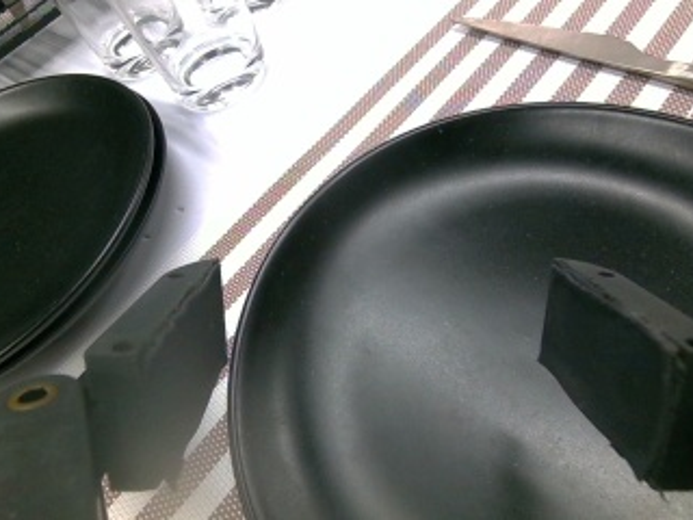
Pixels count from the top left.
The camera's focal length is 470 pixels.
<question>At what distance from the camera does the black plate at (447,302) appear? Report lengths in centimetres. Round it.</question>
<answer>Roughly 18 centimetres from the viewpoint.</answer>
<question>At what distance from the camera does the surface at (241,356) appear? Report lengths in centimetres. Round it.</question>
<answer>Roughly 17 centimetres from the viewpoint.</answer>
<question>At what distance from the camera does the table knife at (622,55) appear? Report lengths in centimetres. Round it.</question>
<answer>Roughly 23 centimetres from the viewpoint.</answer>
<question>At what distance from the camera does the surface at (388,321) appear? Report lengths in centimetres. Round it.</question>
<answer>Roughly 18 centimetres from the viewpoint.</answer>
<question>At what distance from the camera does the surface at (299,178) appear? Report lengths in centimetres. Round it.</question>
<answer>Roughly 24 centimetres from the viewpoint.</answer>
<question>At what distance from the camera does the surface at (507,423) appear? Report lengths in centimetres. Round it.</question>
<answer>Roughly 15 centimetres from the viewpoint.</answer>
